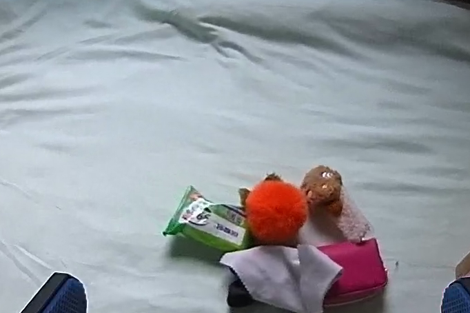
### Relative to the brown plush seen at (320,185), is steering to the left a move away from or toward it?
away from

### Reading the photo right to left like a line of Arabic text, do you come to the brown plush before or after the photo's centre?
before

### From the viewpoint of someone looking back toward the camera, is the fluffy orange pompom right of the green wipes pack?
no

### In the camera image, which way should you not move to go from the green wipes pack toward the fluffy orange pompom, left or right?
left

